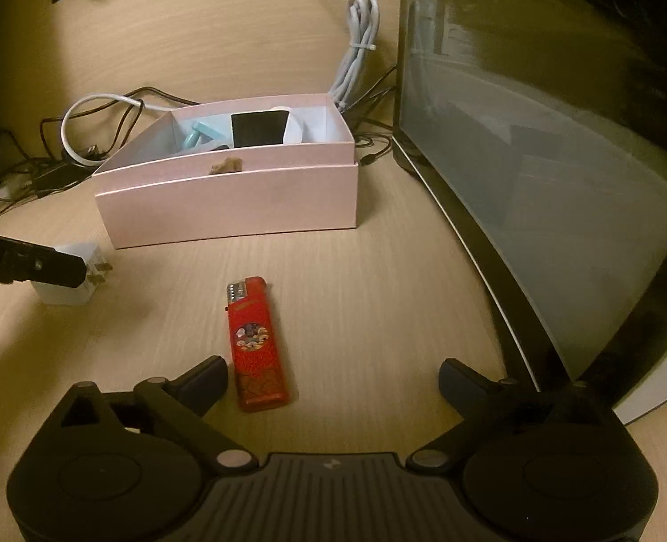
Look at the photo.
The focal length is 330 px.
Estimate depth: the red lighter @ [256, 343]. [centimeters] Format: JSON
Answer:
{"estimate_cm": 15.9}
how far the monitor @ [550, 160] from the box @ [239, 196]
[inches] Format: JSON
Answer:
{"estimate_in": 7.4}
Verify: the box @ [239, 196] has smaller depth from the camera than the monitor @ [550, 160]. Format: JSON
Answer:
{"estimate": false}
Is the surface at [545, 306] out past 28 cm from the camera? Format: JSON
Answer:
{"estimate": false}
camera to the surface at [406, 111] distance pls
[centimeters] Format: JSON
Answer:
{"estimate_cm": 31.5}
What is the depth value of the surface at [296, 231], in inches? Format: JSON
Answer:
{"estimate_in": 9.6}
